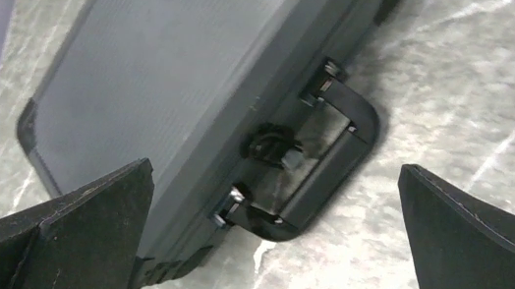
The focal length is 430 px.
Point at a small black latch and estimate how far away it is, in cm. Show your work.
Position in the image: (271, 145)
Endpoints: (268, 164), (281, 126)
Size in pixels = sqrt((281 - 268)^2 + (164 - 126)^2) = 40 px
Real size ≈ 3.2 cm
Depth = focal length * real size / size in pixels = 430 * 3.2 / 40 = 34.4 cm
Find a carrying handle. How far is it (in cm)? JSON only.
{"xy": [277, 228], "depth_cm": 33.7}
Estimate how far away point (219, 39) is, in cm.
29.0
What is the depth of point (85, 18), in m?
0.37
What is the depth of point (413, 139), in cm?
31.7
